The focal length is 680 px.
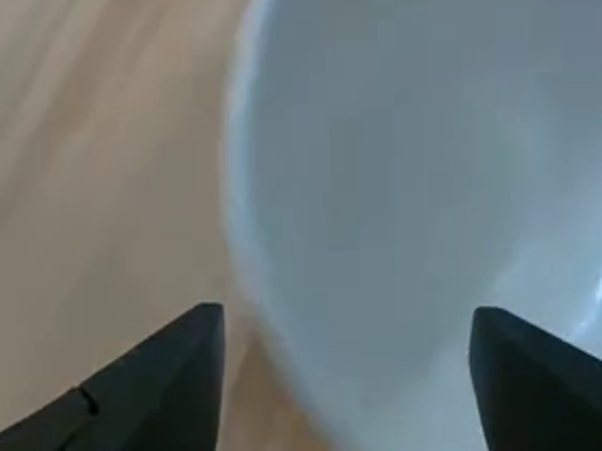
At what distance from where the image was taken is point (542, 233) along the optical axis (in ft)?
0.70

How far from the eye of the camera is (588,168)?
209 mm

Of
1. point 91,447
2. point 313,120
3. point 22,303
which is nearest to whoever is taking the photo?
point 91,447

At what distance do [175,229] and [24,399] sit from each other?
0.06 meters

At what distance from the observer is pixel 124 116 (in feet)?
0.60

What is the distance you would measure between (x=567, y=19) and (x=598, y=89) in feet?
0.08

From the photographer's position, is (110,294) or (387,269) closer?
(110,294)

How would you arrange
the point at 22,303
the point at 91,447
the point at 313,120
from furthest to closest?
the point at 313,120 → the point at 22,303 → the point at 91,447

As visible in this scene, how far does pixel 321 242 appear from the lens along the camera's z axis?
196 millimetres

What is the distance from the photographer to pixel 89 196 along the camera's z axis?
0.18 m

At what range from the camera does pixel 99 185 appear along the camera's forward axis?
179mm

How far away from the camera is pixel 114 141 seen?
0.18 meters

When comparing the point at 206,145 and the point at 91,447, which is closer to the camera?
the point at 91,447

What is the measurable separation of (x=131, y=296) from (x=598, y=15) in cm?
14.6

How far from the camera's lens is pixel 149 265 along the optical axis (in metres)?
0.18

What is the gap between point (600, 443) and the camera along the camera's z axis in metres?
0.07

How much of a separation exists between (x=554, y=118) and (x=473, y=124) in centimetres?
2.5

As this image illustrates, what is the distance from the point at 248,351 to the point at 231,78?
0.250 feet

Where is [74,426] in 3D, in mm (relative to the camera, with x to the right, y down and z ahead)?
(-22, 20, 66)

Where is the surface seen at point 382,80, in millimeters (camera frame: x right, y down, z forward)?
(24, -43, 203)

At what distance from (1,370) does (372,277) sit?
0.10 m

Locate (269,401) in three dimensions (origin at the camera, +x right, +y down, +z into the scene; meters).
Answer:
(-0.009, 0.049, 0.188)
